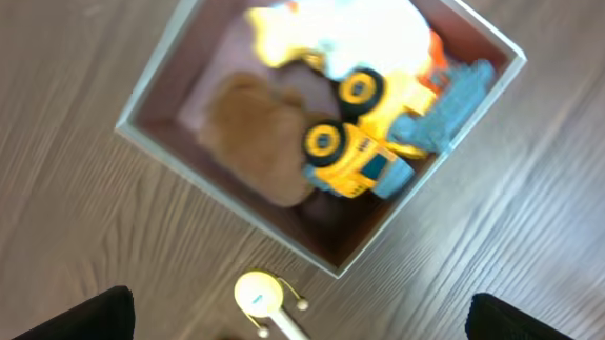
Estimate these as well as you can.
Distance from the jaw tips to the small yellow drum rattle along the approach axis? 19.3 centimetres
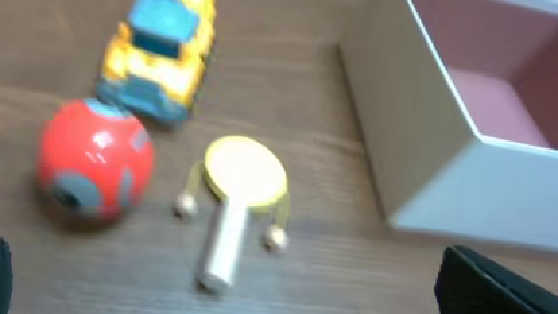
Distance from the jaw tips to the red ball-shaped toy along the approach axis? 10.1 centimetres
